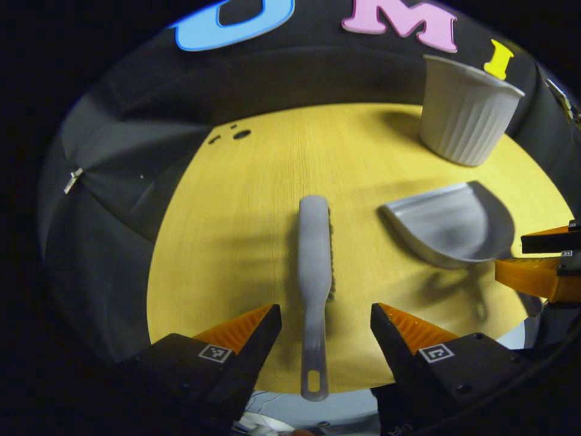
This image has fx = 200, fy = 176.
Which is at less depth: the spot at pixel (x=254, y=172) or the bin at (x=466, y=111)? The bin at (x=466, y=111)
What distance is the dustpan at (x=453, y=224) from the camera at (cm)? 21.6 centimeters
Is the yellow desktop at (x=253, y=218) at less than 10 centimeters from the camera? No
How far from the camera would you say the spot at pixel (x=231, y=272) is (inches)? 10.4 inches
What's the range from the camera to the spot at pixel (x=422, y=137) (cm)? 33.4 centimeters
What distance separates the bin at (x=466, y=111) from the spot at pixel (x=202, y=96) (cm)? 63.4 centimeters
